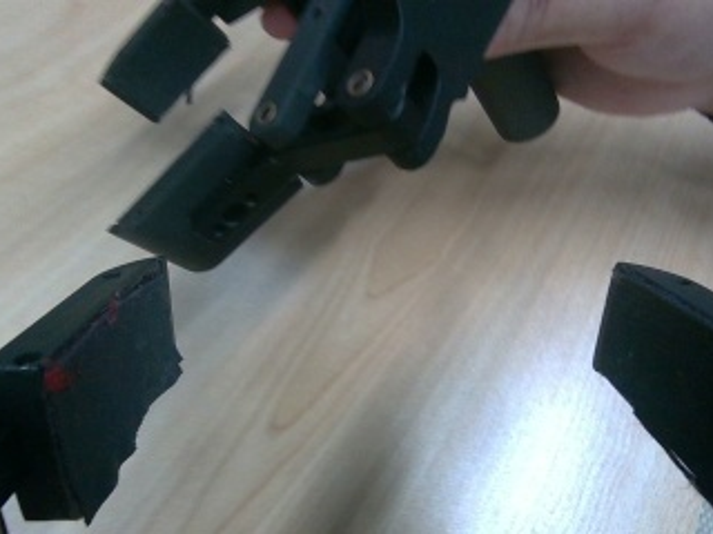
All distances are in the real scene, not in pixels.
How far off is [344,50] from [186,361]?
0.114m

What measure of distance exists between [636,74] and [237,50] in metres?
0.185

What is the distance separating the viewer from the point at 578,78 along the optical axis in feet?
0.551

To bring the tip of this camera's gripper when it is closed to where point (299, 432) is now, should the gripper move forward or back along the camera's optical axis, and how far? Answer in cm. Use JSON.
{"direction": "forward", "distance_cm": 4.2}

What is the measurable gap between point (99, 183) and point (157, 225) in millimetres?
113

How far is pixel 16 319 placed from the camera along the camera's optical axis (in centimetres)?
16.3

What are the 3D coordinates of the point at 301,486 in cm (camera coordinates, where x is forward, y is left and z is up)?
(14.7, 1.7, -6.7)

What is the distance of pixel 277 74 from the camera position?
0.325ft

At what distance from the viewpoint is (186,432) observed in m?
0.151

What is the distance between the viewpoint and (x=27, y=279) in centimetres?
17.1

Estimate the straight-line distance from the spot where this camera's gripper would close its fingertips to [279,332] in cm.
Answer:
6.9

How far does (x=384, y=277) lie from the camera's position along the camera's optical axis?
18.9 centimetres

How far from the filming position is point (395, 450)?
0.156 metres

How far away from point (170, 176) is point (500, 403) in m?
0.129

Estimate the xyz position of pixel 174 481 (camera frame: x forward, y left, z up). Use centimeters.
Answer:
(14.4, 5.5, -6.5)

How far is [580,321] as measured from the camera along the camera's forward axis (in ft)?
0.619

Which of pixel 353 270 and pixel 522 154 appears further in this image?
pixel 522 154

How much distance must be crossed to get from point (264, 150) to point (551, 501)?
138 mm

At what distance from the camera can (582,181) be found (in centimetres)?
22.7

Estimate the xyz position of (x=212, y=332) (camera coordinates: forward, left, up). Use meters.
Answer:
(0.169, 0.051, -0.023)

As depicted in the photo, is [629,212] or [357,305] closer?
[357,305]

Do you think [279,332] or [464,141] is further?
[464,141]

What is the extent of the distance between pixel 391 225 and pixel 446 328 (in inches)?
1.93

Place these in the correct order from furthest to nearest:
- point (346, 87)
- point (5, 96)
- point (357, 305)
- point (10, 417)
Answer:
point (5, 96) > point (357, 305) > point (346, 87) > point (10, 417)

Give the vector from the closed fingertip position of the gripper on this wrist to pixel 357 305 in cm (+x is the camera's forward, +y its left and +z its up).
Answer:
(6.7, 0.6, -0.7)

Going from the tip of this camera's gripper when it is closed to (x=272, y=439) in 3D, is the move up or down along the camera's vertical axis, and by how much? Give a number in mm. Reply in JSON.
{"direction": "down", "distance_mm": 48}

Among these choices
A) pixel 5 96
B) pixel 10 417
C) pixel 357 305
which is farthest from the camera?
pixel 5 96
